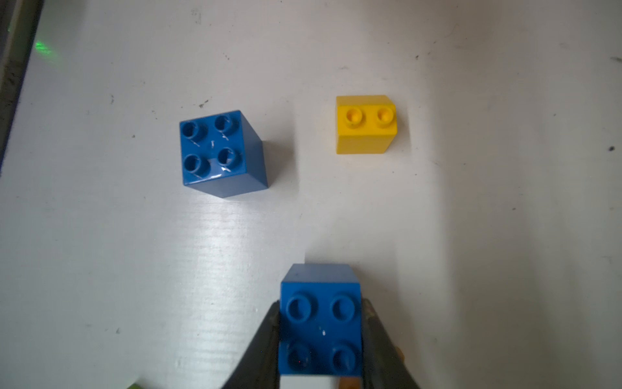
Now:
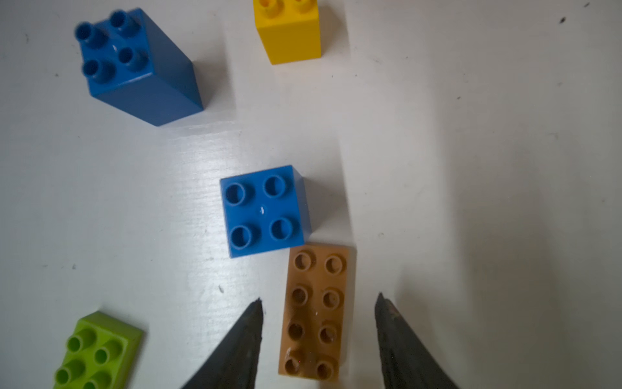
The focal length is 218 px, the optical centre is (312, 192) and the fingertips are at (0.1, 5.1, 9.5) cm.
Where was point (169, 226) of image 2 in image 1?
[221, 301]
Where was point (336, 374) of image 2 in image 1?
out of view
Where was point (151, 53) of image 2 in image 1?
[244, 153]
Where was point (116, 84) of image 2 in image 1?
[209, 176]
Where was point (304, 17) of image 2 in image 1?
[383, 131]
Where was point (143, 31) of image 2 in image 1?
[240, 132]
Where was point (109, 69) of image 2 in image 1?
[205, 164]
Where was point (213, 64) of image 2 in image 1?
[281, 145]
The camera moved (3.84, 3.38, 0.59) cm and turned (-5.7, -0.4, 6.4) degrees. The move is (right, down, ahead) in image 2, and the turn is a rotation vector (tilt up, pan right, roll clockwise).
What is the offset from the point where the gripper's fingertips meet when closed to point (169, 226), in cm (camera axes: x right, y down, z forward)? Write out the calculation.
Match in image 1: (221, 301)
Lens distortion: small
Corrected for the turn = (221, 301) rotated by (5.7, 0.4, -6.4) degrees = (238, 284)
Parallax in x = 238 - 169 = 69 px
Pixels from centre = 238 - 312 = -74 px
Depth = (focal length · move right - pixels from centre · move ahead) / parallax = (218 · 3.84 - (-74) · 0.59) / 69 = (837.12 - (-43.66)) / 69 = 880.78 / 69 = 12.8 cm
Right of the camera = (x - centre x) · depth / focal length = (169 - 312) · 12.8 / 218 = -8.4 cm
Down from the camera = (y - centre y) · depth / focal length = (226 - 192) · 12.8 / 218 = 2.0 cm
Offset = (right, down, depth) - fingertips = (-8.4, 2.0, 12.8) - (0.1, 5.1, 9.5) = (-8.5, -3.1, 3.3) cm
Between the fingers? no
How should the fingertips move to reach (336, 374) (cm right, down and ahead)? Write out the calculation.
Match in image 1: out of view, so can't triangulate
Depth ≈ 10.8 cm
Right of the camera ≈ 1.2 cm
Down from the camera ≈ 8.4 cm
Offset = (right, down, depth) - fingertips = (1.2, 8.4, 10.8) - (0.1, 5.1, 9.5) = (1.1, 3.3, 1.3) cm
Between the fingers? no
